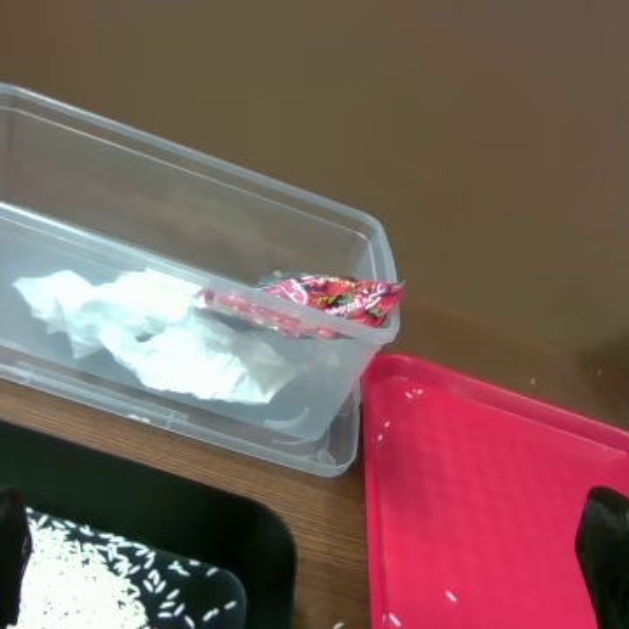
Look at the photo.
Q1. How much space is there between your fingertips and the white tissue?
A1. 24.2 cm

